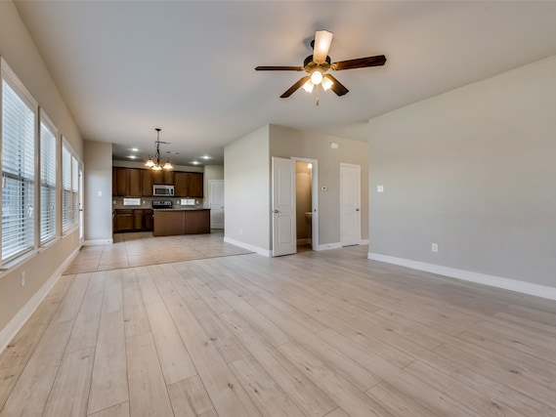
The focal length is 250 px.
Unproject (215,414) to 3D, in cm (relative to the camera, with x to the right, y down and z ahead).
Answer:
(-31, 102, 124)

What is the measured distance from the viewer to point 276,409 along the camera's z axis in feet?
4.20

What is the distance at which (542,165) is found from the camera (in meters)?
2.89

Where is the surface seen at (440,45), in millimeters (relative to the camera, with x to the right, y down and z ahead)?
(1631, -1641, 2570)

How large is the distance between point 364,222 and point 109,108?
232 inches

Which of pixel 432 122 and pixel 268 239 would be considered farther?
pixel 268 239

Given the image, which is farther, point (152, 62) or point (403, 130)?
point (403, 130)

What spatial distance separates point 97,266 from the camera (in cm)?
413

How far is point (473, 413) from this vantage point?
4.18 feet

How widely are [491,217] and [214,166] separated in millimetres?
9236

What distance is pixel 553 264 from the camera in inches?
111

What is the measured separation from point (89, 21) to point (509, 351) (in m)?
4.25

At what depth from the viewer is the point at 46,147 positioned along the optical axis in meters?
3.05

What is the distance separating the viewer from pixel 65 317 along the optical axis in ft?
7.49

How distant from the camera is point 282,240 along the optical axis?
5135 millimetres

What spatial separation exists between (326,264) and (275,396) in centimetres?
313

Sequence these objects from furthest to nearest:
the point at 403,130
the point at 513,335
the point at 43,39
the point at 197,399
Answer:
1. the point at 403,130
2. the point at 43,39
3. the point at 513,335
4. the point at 197,399

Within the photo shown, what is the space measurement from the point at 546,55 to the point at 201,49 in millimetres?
3698

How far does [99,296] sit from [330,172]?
4.84 meters

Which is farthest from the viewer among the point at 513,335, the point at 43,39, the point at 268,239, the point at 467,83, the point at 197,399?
the point at 268,239

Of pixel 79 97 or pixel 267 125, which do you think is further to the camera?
pixel 267 125

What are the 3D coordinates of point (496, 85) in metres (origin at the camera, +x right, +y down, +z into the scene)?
(2.73, -1.53, 3.20)

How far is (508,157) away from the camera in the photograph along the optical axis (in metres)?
3.14
